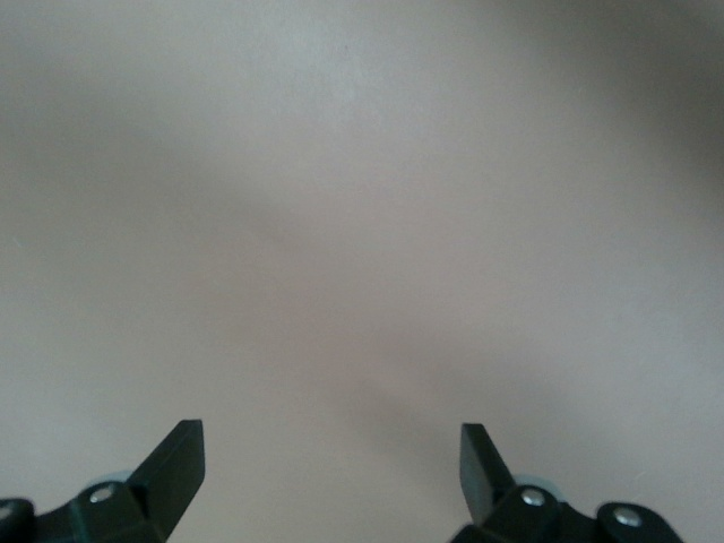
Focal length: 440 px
**Question:** So how far away from us is the spot at x=332, y=375 in this picture? Measure in mm. No need to be exact. Spell it out.
**Answer:** four hundred thirty millimetres

**Question:** Guess how far the spot at x=86, y=269 is from the lens. Measure in mm. No need to be exact. Spell it out.
**Answer:** four hundred fifty-six millimetres

**Question:** Which is closer to the camera if you compare the spot at x=125, y=509 and the spot at x=210, y=154?
**Answer:** the spot at x=125, y=509

**Question:** I wonder if the spot at x=130, y=354 is further away from the camera than the spot at x=631, y=424. Reply YES or NO.
**Answer:** YES

**Question:** The spot at x=130, y=354 from the spot at x=332, y=375, distance? Measure in mm. No need to be exact. Spell it out.
**Answer:** two hundred nineteen millimetres

**Question:** what is distance of the spot at x=448, y=282 to the camera
Measure in mm. No need to be exact. Spell it out.
**Answer:** four hundred two millimetres

